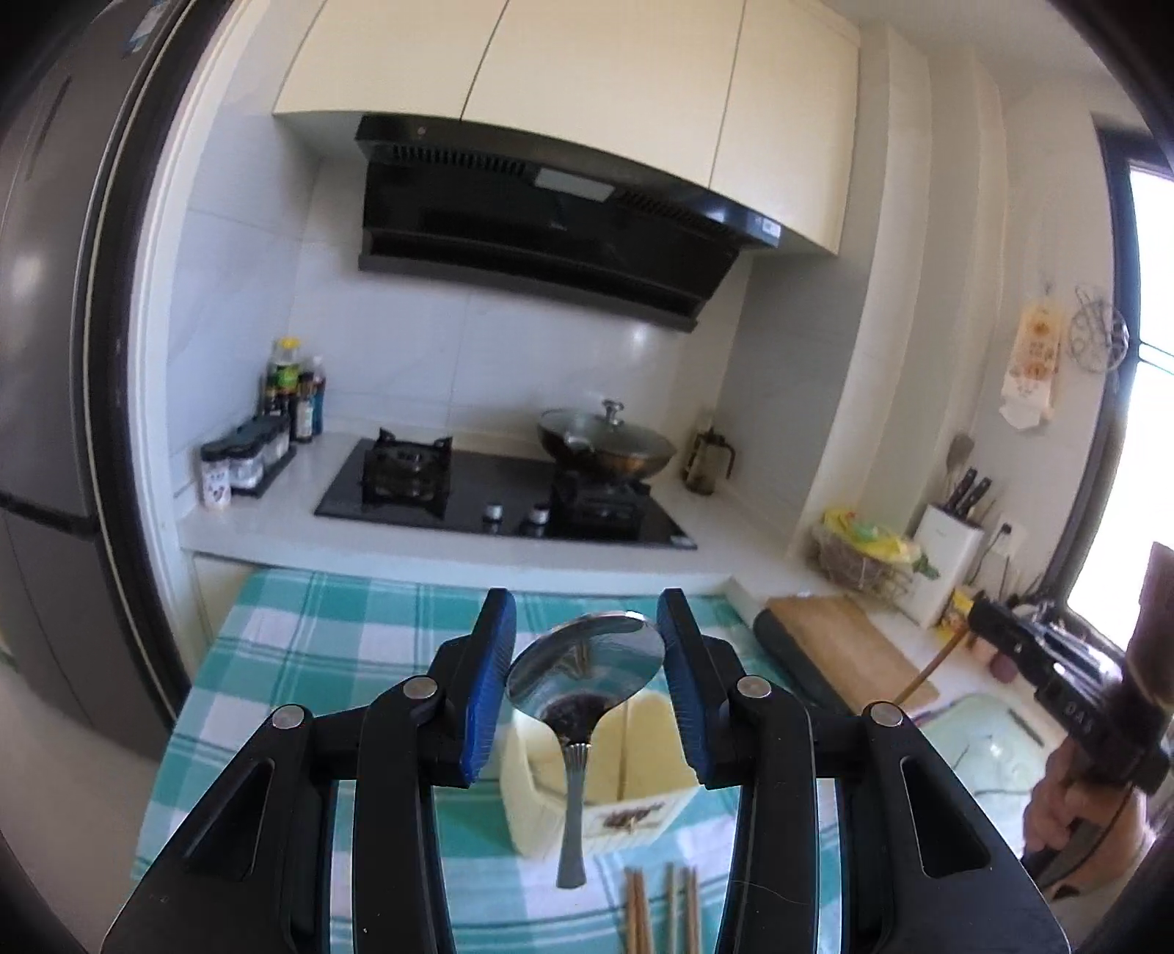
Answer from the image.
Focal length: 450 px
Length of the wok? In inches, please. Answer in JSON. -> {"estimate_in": 11.5}
